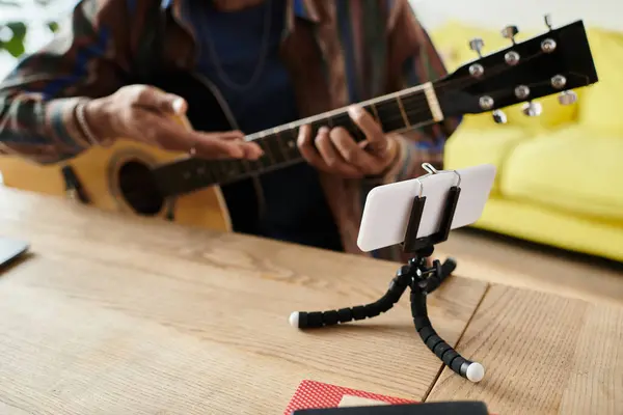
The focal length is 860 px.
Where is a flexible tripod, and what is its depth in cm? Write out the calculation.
Location: (416, 285)
Opposite edges: (373, 316), (460, 182)
Size in pixels = √((460 − 373)² + (316 − 182)²) = 160 px
Physical size ≈ 18.9 cm
Distance from the camera = focal length × physical size ÷ size in pixels = 860 × 18.9 ÷ 160 = 101.6 cm
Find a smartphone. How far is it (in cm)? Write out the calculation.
Location: (435, 193)
Opposite edges: (359, 227), (494, 178)
Size in pixels = √((494 − 359)² + (227 − 178)²) = 144 px
Physical size ≈ 16.0 cm
Distance from the camera = focal length × physical size ÷ size in pixels = 860 × 16.0 ÷ 144 = 95.6 cm
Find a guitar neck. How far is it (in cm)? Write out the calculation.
Location: (287, 141)
Opposite edges: (160, 185), (434, 98)
Size in pixels = √((434 − 160)² + (185 − 98)²) = 287 px
Physical size ≈ 45.0 cm
Distance from the camera = focal length × physical size ÷ size in pixels = 860 × 45.0 ÷ 287 = 134.8 cm
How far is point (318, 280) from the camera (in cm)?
114.3
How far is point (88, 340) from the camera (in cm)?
104.5
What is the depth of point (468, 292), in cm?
110.6
